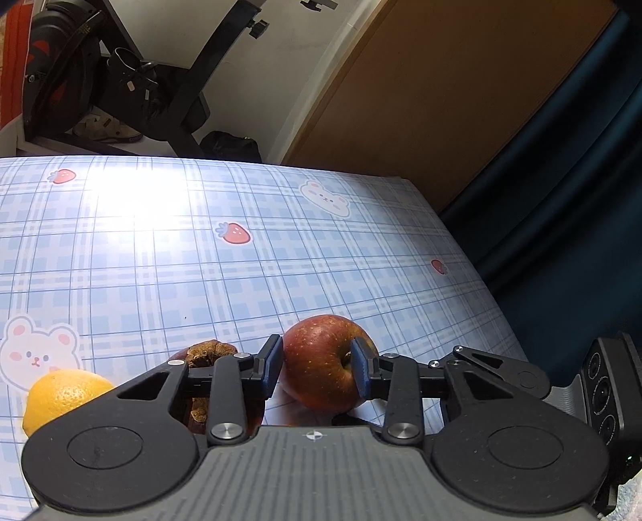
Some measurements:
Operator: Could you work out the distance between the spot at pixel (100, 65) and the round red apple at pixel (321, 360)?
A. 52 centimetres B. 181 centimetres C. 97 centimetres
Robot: C. 97 centimetres
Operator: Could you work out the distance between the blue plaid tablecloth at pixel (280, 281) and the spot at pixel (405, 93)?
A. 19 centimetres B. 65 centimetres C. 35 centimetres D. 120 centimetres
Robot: C. 35 centimetres
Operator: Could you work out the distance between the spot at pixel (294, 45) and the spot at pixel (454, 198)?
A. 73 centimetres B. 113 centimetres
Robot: A. 73 centimetres
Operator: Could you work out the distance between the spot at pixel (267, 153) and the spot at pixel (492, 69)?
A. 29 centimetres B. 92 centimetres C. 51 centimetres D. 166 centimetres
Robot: B. 92 centimetres
